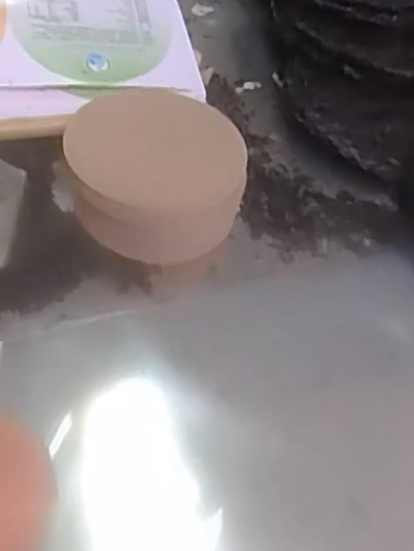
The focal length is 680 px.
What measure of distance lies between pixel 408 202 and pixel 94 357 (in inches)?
12.76

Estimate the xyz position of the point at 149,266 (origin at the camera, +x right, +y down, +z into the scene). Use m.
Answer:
(-0.045, -0.008, 0.537)

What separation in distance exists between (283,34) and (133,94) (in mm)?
203

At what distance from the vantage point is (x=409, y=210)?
0.630m

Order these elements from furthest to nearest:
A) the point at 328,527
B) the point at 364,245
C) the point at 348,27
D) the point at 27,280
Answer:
the point at 348,27 > the point at 364,245 > the point at 27,280 > the point at 328,527

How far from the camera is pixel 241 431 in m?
0.479

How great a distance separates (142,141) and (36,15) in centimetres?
17.5

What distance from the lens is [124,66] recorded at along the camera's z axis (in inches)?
23.96

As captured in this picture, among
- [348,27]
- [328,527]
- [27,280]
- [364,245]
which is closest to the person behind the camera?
[328,527]

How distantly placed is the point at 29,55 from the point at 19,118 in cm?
6.1

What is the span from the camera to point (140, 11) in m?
0.643

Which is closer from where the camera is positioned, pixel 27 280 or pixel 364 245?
pixel 27 280

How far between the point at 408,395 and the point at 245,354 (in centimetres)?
11.7

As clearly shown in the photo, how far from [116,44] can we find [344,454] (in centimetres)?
40.0

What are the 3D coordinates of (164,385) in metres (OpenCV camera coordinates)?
(-0.031, 0.074, 0.485)

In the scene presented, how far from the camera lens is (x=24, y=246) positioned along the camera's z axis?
0.527 m

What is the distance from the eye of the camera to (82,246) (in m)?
0.541

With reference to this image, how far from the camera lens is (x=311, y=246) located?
584 millimetres

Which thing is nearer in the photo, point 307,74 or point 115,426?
point 115,426

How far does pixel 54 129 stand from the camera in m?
0.575

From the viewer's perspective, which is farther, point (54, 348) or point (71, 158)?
point (71, 158)

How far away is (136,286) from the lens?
527 mm

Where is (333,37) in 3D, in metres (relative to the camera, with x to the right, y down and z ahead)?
(0.130, -0.244, 0.681)
